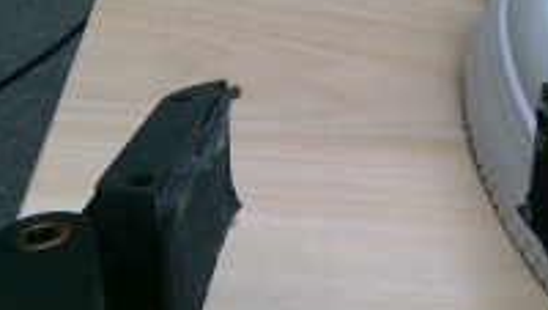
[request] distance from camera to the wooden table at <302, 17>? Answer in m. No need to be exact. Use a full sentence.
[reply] From where the picture was taken, the wooden table at <302, 17> is about 0.24 m away.
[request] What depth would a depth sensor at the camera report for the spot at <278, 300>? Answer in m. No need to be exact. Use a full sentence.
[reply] The spot at <278, 300> sits 0.16 m from the camera.
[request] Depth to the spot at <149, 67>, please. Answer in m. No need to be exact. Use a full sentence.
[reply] The camera is separated from the spot at <149, 67> by 0.21 m.
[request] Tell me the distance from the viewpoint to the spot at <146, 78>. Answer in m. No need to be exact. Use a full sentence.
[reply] The depth at the spot at <146, 78> is 0.20 m.
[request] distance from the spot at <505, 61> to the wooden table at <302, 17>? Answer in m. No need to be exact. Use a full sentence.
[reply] From the spot at <505, 61> to the wooden table at <302, 17> it is 0.09 m.
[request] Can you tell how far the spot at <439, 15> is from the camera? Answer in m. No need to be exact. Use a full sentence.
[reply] The range from the camera to the spot at <439, 15> is 0.26 m.
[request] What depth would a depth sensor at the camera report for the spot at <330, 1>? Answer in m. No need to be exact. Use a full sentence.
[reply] In camera coordinates, the spot at <330, 1> has a depth of 0.25 m.
